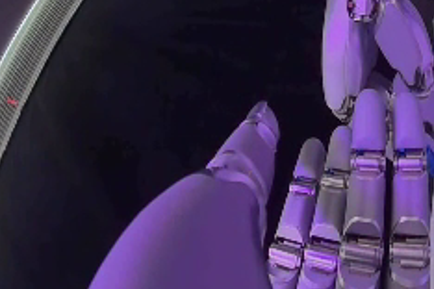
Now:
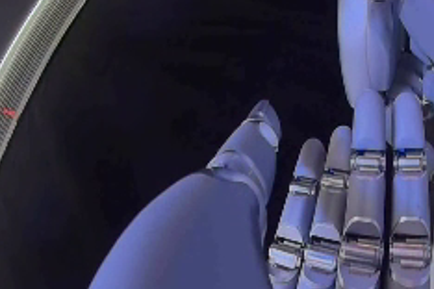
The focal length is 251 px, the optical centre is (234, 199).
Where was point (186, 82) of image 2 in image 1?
[188, 72]
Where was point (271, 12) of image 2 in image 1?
[273, 4]
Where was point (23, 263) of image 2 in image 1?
[26, 250]
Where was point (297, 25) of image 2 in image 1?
[298, 17]
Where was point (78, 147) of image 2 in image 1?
[82, 135]
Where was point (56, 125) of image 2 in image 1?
[59, 113]
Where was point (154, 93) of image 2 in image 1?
[157, 82]
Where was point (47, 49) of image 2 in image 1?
[50, 38]
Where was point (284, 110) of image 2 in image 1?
[284, 100]
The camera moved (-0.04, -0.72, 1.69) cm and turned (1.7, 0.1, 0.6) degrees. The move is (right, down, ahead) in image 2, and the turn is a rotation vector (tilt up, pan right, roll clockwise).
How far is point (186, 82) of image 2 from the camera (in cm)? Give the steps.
In image 1: (188, 72)
Lens distortion: too large to triangulate
Depth by eye ~ 72.3 cm
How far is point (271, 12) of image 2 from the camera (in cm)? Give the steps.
In image 1: (273, 4)
Lens distortion: too large to triangulate
Depth by eye ~ 73.2 cm
